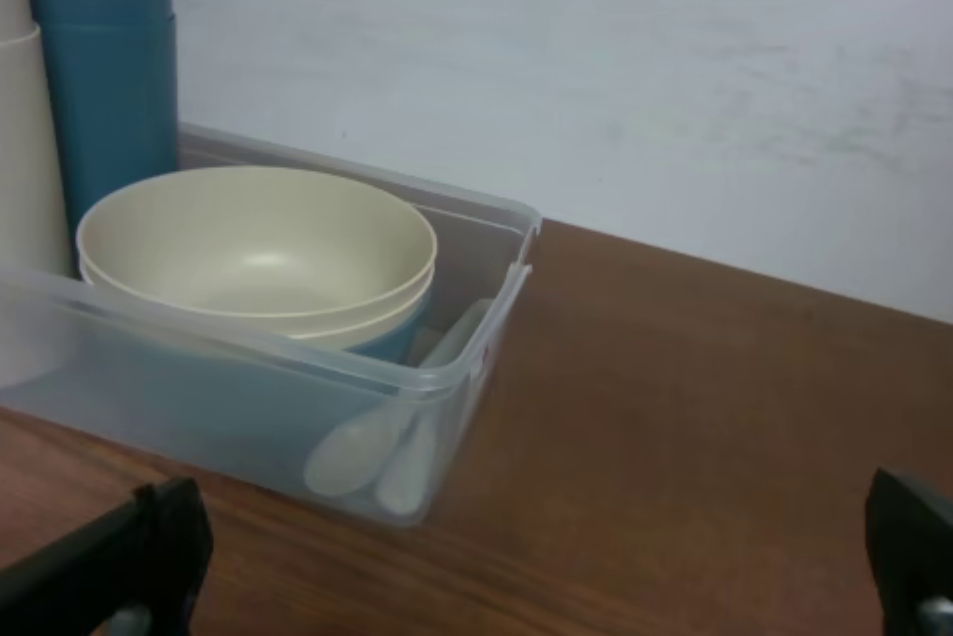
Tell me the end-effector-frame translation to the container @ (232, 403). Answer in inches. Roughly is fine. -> It's 5 in left, 4 in down and 6 in forward in the gripper's frame.
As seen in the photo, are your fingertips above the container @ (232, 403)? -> No.
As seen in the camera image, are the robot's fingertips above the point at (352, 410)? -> No.
